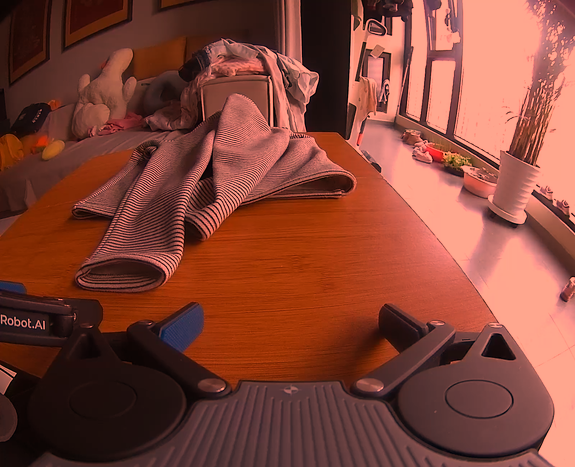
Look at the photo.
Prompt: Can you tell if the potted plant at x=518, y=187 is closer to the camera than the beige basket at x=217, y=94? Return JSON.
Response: {"answer": false}

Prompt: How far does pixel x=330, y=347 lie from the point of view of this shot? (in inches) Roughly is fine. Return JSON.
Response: {"answer_in": 6}

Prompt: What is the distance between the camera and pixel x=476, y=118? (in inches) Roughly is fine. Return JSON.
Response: {"answer_in": 76}

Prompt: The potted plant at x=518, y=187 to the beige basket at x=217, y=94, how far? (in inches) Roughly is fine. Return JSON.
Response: {"answer_in": 65}

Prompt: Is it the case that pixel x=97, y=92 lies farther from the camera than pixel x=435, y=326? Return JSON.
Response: {"answer": true}

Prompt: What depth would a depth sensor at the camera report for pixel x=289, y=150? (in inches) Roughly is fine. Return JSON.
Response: {"answer_in": 13}

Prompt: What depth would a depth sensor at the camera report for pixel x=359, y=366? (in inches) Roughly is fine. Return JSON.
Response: {"answer_in": 5}

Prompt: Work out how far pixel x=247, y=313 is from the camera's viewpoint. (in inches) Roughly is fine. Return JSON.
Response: {"answer_in": 6}

